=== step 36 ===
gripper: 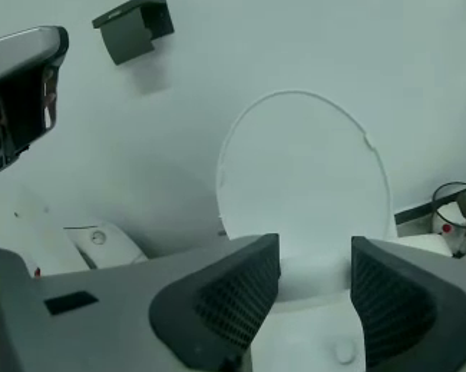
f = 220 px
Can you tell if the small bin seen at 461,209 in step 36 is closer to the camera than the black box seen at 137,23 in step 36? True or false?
false

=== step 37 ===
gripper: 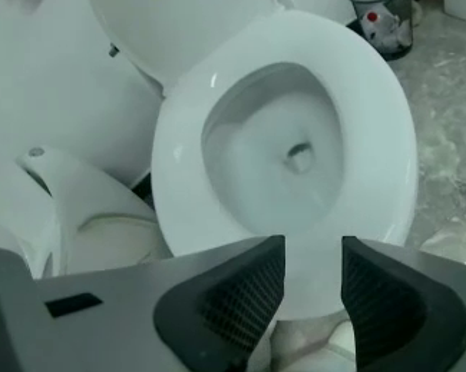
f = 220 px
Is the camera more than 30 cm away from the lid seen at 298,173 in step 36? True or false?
true

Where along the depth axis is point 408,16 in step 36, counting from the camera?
33.6 cm

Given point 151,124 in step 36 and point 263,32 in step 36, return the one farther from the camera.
point 151,124 in step 36

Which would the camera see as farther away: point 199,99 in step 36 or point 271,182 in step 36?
point 199,99 in step 36

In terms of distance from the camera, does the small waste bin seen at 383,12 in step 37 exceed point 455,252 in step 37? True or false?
true

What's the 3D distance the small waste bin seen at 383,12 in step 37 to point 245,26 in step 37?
50.5 cm

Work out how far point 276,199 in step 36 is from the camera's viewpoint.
43.5 cm

